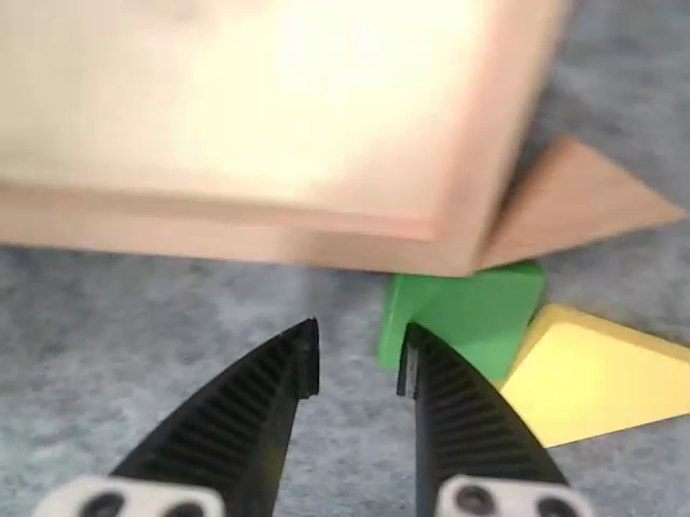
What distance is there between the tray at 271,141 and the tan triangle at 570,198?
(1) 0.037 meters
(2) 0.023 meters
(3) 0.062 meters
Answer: 3
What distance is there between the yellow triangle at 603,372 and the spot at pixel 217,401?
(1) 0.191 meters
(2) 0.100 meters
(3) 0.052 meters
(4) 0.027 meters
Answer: 2
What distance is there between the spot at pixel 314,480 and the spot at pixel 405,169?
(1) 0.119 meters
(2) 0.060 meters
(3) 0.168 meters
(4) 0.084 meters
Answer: 1
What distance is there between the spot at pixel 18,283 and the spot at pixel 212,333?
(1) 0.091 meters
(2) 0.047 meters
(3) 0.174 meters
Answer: 2
